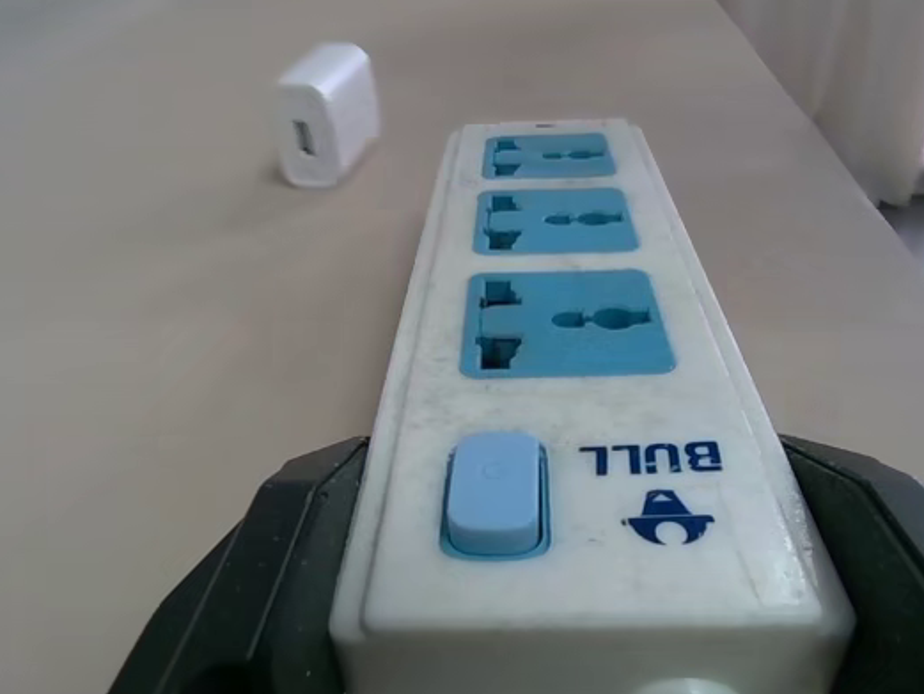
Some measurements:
Question: Do you know how wide the blue switch is?
Answer: 0.4 inches

Question: How far back from the lens is the blue switch?
Answer: 3.3 inches

Question: Depth to the power strip, please.
Answer: 3.0 inches

